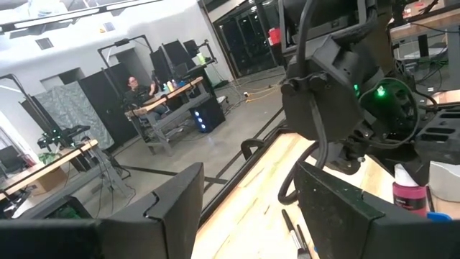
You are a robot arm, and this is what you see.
**Question:** Which way does the red paint bottle at (x=410, y=193) travel if it's shoved outward, away from the photo's middle, left or right?
**Answer:** Right

**Question:** Seen from the wrist camera, if the gripper carried a box over to the white cap at (x=403, y=179), which way would the gripper move, right or left?
**Answer:** Right

